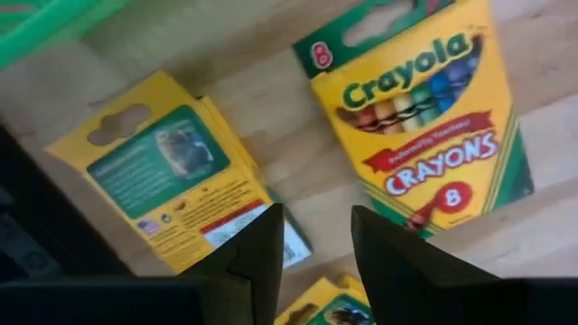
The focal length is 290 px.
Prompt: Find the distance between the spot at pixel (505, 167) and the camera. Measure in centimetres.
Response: Its depth is about 14.1 centimetres.

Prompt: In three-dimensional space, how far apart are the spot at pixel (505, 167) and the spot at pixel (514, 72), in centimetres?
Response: Just about 4.4 centimetres.

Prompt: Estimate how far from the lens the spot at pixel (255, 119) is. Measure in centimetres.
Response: It's 13.9 centimetres away.

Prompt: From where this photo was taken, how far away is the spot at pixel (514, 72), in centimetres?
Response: 12.9 centimetres, roughly.

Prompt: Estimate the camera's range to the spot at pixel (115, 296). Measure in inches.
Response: 1.4 inches, roughly.

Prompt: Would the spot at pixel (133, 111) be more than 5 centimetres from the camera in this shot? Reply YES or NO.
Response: YES

